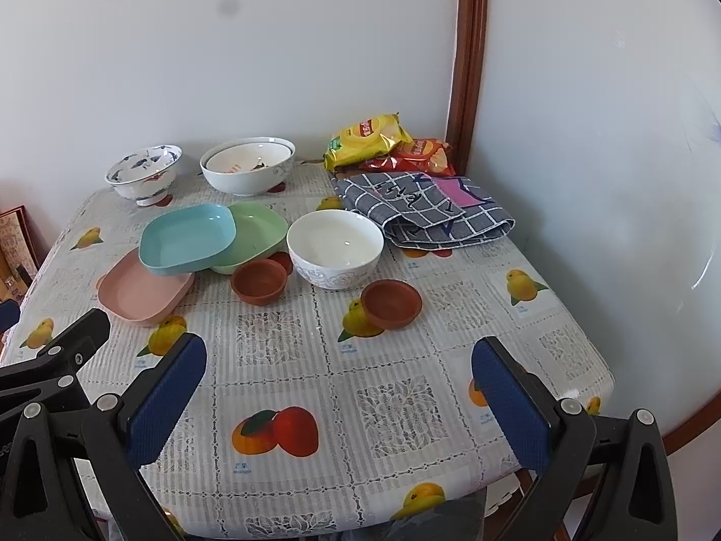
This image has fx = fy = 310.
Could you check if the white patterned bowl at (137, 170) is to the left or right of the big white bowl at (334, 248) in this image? left
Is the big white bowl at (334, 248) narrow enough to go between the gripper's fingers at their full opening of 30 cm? yes
